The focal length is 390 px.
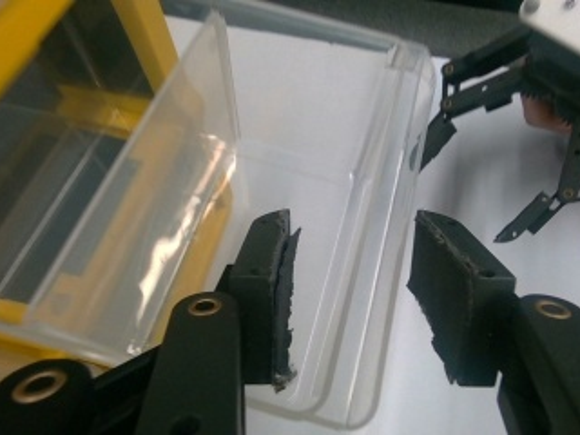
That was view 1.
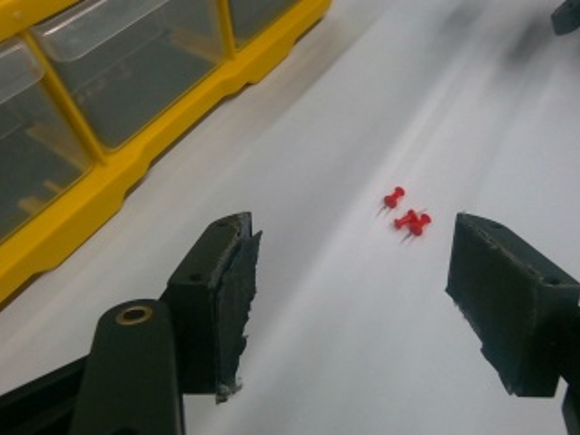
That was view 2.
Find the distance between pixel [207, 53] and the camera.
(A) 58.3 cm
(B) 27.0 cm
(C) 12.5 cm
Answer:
(B) 27.0 cm
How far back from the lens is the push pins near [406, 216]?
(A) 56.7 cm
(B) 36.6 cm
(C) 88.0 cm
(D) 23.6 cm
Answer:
(D) 23.6 cm
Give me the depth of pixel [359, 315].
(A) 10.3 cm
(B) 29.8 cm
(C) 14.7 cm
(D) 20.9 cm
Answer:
(D) 20.9 cm
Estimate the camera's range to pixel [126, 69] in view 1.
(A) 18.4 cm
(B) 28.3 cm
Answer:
(A) 18.4 cm
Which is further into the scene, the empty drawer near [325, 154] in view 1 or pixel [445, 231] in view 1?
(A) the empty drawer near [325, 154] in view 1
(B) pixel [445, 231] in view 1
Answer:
(A) the empty drawer near [325, 154] in view 1
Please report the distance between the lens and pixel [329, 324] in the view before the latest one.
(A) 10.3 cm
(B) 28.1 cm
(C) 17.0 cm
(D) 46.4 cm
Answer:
(B) 28.1 cm
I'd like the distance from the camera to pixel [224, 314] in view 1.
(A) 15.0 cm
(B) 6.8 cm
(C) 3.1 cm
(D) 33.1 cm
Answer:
(B) 6.8 cm
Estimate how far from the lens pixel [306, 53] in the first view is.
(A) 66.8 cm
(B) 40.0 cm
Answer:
(B) 40.0 cm
